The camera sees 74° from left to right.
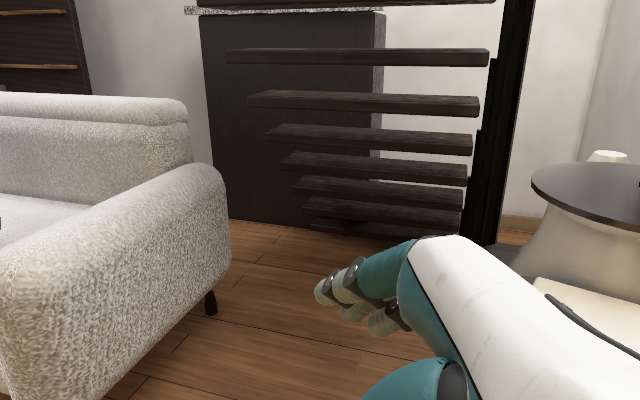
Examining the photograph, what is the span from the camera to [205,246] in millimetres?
1597

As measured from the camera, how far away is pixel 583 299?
57.9cm

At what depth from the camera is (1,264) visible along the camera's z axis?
0.963 m

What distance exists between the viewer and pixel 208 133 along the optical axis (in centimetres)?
335.4

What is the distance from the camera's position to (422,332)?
115 millimetres

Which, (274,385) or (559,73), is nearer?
(274,385)

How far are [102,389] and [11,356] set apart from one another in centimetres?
26.6

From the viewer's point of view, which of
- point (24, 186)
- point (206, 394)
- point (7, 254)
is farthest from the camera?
point (24, 186)

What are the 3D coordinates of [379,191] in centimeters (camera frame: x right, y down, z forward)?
(31.3, -4.5, 221.5)

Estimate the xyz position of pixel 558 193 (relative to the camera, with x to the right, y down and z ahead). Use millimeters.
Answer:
(359, -10, 634)

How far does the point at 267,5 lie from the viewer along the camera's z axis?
4.199ft

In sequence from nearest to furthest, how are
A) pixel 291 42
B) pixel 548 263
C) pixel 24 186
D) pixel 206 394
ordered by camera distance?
pixel 548 263 → pixel 206 394 → pixel 24 186 → pixel 291 42

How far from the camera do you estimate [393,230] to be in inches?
102.64

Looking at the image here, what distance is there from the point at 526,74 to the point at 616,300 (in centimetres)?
230.5

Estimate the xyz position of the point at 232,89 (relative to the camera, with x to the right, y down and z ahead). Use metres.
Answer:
(-0.554, -0.700, 2.665)

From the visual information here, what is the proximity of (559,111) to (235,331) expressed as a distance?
7.359 ft

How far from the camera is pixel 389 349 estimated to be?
1759 millimetres

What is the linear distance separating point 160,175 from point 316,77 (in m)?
1.250

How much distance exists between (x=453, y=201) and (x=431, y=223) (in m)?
0.254

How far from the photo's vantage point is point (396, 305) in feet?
0.692

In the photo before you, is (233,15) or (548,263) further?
(233,15)

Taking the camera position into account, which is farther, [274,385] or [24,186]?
[24,186]

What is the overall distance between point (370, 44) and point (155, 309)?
174.4cm
